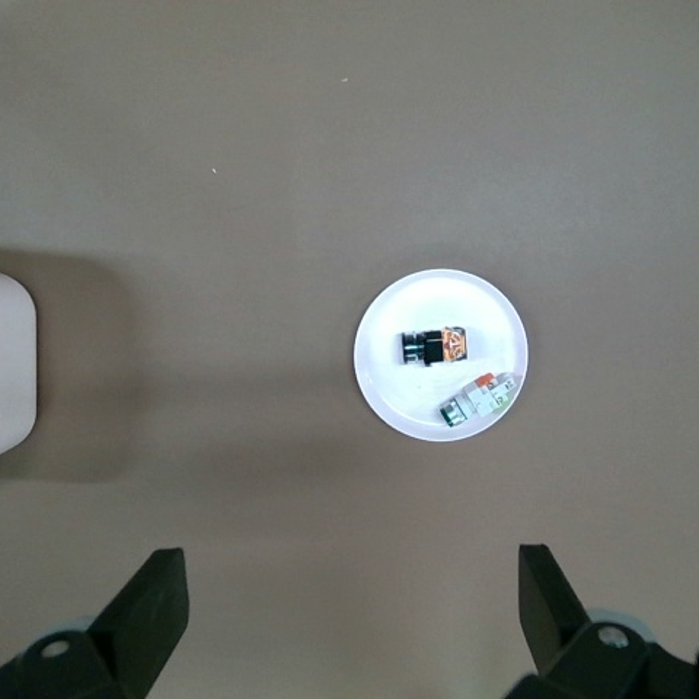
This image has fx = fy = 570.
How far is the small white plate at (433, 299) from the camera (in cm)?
61.3
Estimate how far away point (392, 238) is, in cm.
60.5
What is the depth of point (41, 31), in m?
0.586
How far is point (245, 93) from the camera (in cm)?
59.0
